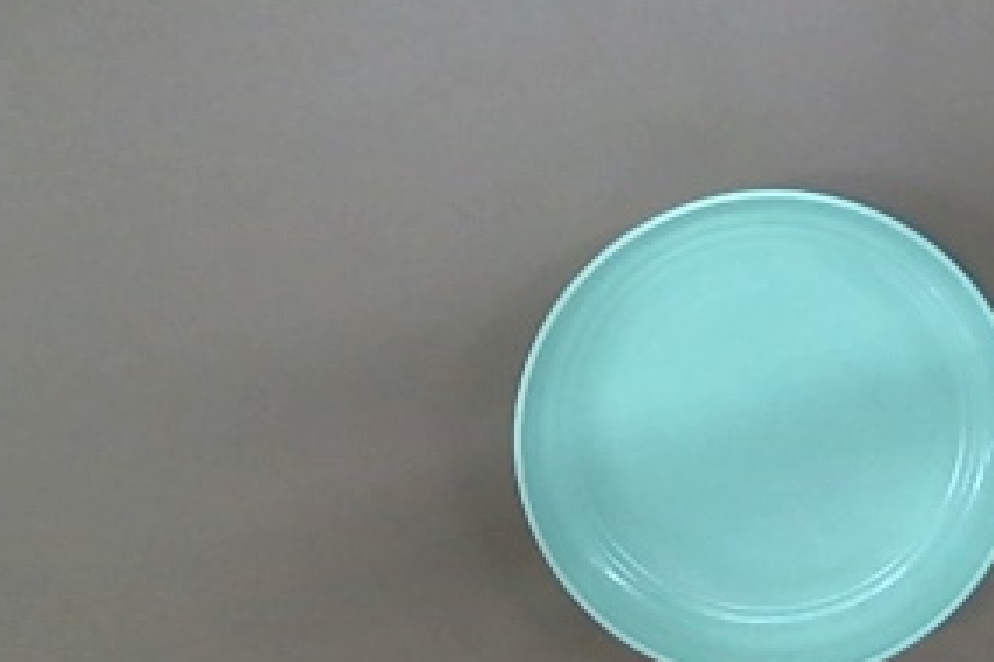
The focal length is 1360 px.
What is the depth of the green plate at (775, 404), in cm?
53.4
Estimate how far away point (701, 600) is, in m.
0.55
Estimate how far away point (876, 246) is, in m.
0.53
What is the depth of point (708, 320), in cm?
54.2
